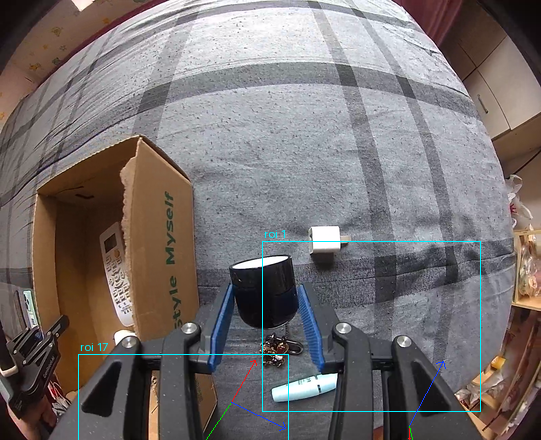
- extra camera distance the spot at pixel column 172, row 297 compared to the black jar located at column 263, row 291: 2in
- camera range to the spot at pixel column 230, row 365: 9in
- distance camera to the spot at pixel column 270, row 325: 5in
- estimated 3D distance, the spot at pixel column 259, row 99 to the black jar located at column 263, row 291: 10in
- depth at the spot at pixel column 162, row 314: 6in
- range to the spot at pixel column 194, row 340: 3in
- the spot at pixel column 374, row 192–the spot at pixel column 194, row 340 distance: 9in
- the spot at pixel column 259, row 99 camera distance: 9in
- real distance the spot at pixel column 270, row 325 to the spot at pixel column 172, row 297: 4in
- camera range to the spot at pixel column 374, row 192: 9in
